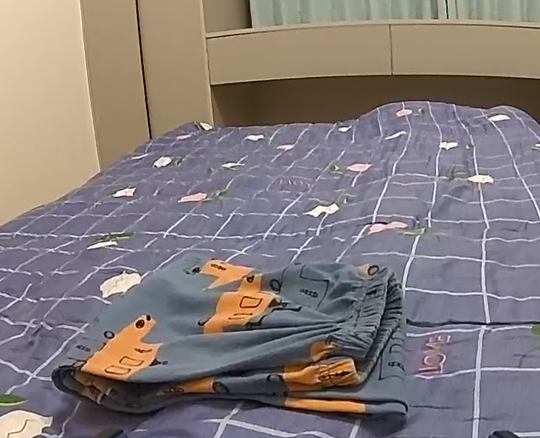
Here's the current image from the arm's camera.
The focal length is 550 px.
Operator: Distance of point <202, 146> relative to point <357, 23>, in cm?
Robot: 90.6
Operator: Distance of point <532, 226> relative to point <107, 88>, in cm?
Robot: 198.5
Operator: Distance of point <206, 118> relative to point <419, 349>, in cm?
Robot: 186.6
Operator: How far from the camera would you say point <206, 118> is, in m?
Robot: 2.124
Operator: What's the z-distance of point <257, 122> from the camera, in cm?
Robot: 226.5
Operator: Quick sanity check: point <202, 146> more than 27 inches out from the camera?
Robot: yes
